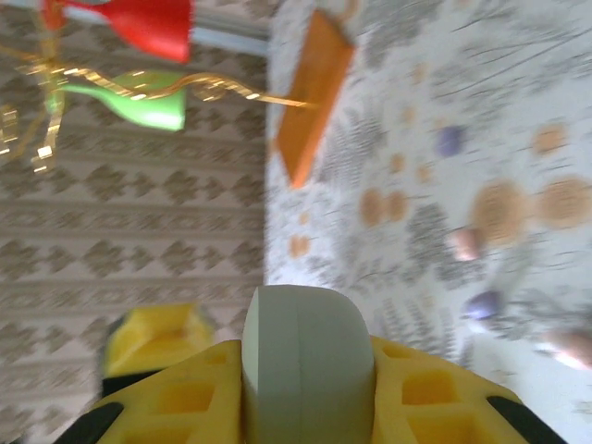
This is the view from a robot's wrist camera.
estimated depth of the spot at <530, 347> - 21.2 cm
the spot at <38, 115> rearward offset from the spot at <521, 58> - 41.2 cm
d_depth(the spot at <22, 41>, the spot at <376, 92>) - 26.1 cm
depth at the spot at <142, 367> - 16.9 cm
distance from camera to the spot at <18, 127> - 62.1 cm
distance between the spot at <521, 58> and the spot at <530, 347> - 17.5 cm
